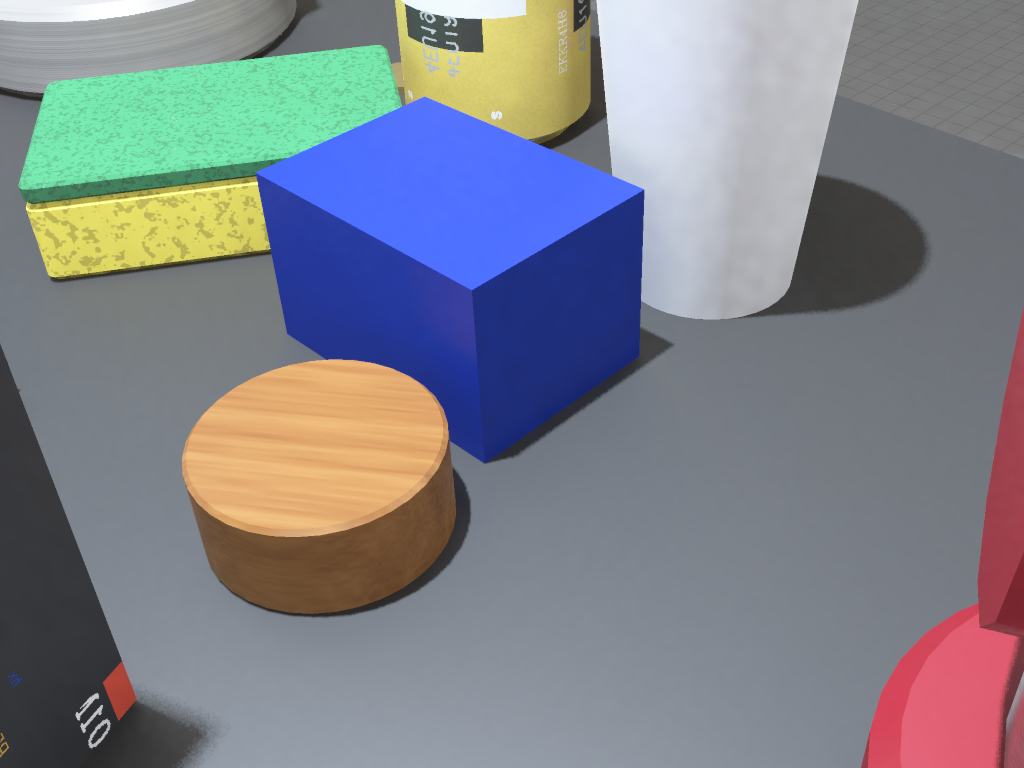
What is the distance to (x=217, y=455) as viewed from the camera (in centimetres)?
24.6

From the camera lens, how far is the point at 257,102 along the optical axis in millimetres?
360

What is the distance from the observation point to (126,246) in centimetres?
34.1

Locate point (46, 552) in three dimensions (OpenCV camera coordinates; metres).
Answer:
(-0.076, 0.027, 0.195)

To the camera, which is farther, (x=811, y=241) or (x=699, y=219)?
(x=811, y=241)

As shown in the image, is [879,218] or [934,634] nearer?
[934,634]

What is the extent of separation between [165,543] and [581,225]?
0.12 metres

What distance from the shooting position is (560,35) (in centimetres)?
37.3

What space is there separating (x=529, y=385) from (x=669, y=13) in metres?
0.09

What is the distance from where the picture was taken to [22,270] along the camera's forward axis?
0.35 m

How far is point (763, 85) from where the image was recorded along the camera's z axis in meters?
0.27

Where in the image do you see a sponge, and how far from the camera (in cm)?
(183, 154), 33.5 cm

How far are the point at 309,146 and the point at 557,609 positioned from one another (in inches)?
6.34

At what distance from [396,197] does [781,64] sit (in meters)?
0.09

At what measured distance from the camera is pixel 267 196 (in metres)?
0.29

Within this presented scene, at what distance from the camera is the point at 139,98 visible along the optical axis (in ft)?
1.20

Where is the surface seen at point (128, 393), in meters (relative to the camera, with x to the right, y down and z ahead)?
(-0.097, 0.002, 0.303)

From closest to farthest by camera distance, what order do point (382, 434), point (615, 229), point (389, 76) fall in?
1. point (382, 434)
2. point (615, 229)
3. point (389, 76)
